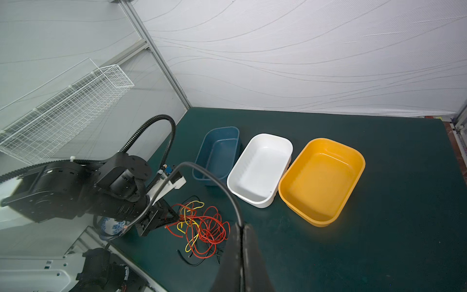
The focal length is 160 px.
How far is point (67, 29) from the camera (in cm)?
57.2
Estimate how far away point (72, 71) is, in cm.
59.1
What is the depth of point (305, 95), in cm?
69.3
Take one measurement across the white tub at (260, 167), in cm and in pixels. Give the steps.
True size: about 24.4 cm
Edge pixels: (244, 200), (275, 135)
Apparent size = sqrt((275 - 244)^2 + (200 - 135)^2) = 72 px
